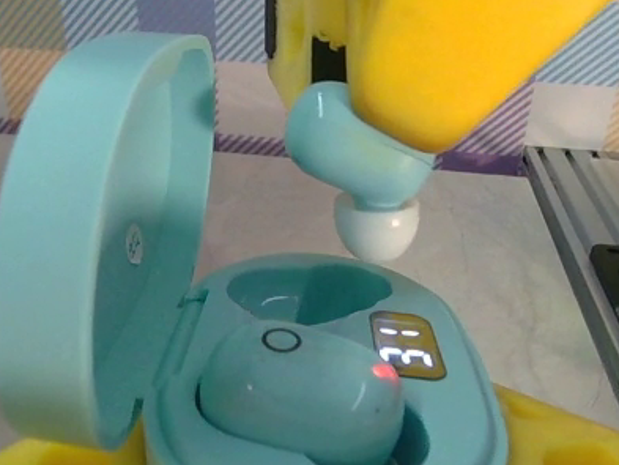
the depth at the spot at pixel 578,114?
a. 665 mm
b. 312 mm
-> a. 665 mm
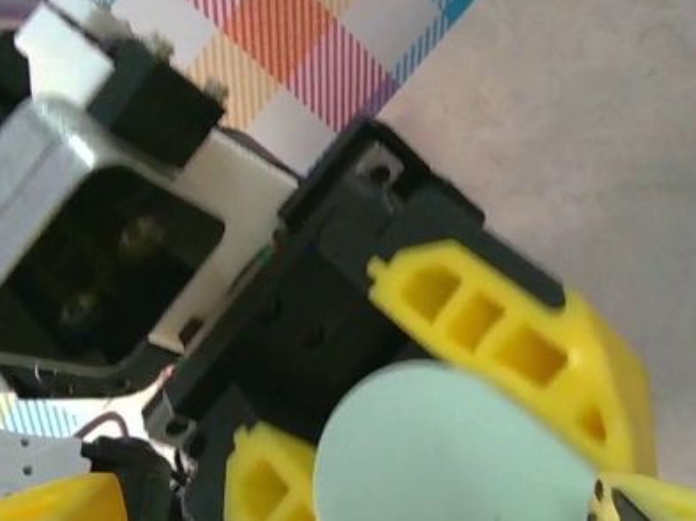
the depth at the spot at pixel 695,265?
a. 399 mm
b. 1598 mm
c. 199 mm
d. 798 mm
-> a. 399 mm
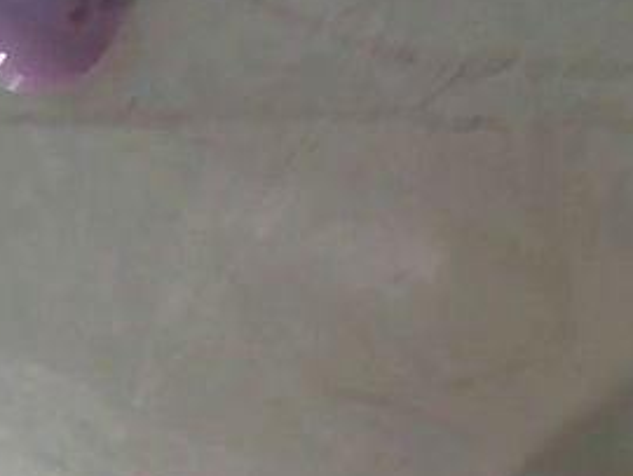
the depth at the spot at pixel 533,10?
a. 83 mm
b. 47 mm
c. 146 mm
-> a. 83 mm
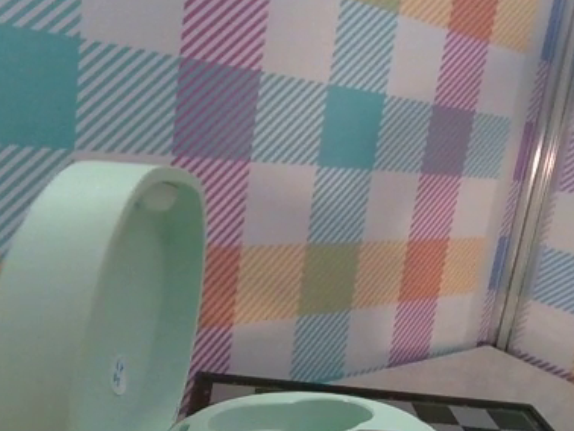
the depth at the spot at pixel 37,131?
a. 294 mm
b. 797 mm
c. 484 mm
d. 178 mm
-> c. 484 mm
